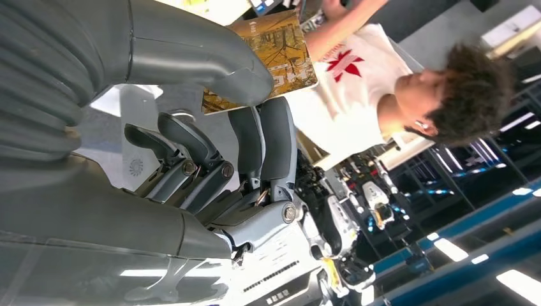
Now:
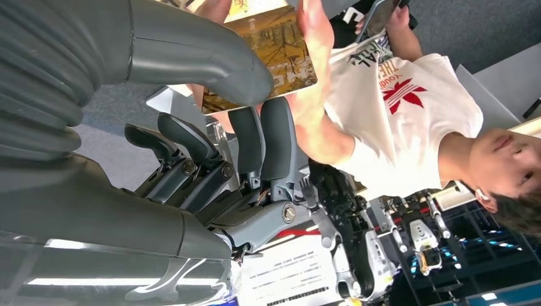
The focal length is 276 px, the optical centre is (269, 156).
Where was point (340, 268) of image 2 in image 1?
[310, 234]
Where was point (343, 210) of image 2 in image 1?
[305, 182]
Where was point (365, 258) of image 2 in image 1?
[331, 220]
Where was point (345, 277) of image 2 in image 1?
[316, 241]
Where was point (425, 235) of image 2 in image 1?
[376, 194]
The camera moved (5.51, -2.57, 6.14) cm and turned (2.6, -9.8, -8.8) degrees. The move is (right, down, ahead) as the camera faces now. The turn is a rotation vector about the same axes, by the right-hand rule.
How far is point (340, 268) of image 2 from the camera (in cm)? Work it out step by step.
Same point in image 1: (310, 234)
Lens distortion: small
Corrected for the turn = (310, 234) rotated by (-2.6, 9.8, 8.8) degrees = (346, 260)
Disparity in y = 260 - 268 = -8 px, too small to triangulate
Estimated depth ≈ 163.9 cm
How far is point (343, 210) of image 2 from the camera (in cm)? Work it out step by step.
Same point in image 1: (305, 182)
Lens distortion: small
Corrected for the turn = (305, 182) rotated by (-2.6, 9.8, 8.8) degrees = (349, 205)
Disparity in x = 349 - 343 = 6 px, too small to triangulate
Estimated depth ≈ 186.4 cm
